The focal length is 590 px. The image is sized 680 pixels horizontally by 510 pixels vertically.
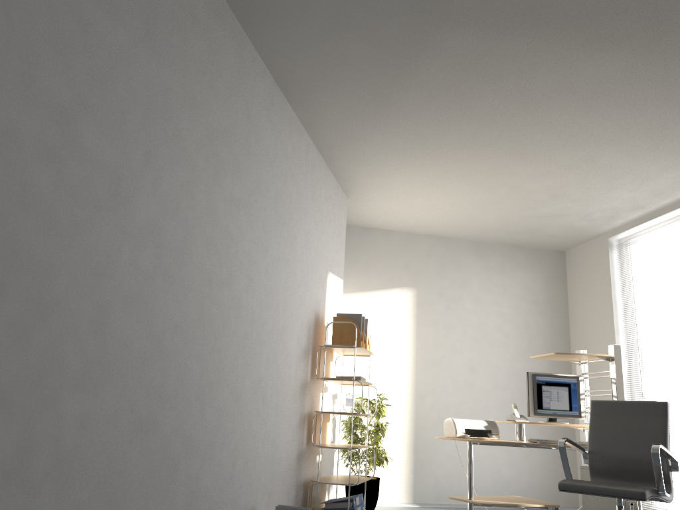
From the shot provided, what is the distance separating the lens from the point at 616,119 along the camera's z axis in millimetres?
4213

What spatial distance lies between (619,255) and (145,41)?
567 centimetres

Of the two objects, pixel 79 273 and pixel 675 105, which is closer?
pixel 79 273

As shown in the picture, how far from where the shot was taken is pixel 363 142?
187 inches

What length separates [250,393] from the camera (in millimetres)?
3463

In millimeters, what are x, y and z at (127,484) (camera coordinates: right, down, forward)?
(-820, 887, 2275)

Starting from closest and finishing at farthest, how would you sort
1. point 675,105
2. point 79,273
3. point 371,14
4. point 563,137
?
point 79,273
point 371,14
point 675,105
point 563,137

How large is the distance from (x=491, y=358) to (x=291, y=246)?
11.5 feet

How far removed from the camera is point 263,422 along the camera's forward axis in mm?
3658

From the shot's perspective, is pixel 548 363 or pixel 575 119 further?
pixel 548 363

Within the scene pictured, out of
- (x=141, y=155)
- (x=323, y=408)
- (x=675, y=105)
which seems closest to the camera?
(x=141, y=155)

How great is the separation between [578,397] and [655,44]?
298cm

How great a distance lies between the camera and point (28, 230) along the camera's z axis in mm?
1801

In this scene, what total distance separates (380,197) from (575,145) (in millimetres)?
1950

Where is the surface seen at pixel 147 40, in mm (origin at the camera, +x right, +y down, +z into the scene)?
(-803, -895, 2460)

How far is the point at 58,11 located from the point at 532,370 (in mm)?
6209

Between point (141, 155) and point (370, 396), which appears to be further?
point (370, 396)

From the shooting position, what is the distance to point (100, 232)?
214 centimetres

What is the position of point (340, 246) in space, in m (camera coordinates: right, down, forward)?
(0.01, -0.08, 5.67)

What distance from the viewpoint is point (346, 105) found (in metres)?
4.21

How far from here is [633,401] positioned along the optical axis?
12.8 feet

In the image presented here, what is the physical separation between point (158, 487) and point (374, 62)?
8.81 feet

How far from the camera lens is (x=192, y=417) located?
9.13ft
